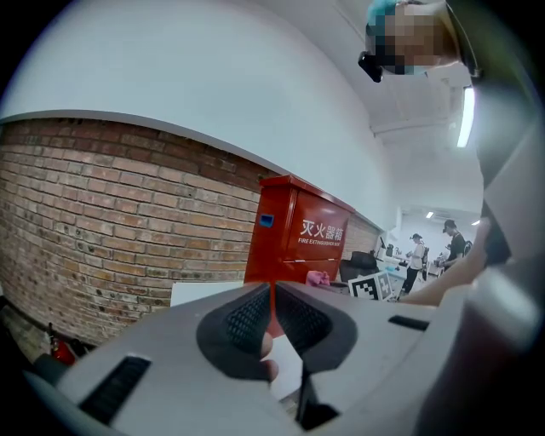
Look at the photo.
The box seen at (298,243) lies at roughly 13.9 inches from the camera.
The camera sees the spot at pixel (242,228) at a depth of 27.9 inches.
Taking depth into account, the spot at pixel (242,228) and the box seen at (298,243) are 16.9 inches apart.
